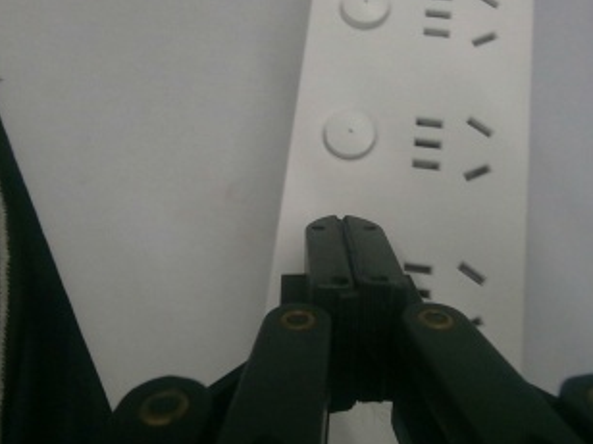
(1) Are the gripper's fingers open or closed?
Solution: The gripper's fingers are closed together.
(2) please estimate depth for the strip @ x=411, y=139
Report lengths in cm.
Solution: 12.0
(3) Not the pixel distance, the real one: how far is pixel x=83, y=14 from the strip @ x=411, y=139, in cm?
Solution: 14.0
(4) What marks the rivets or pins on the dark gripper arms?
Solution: Each one shows a brass-coloured ring.
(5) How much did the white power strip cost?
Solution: Can't tell from the photo.
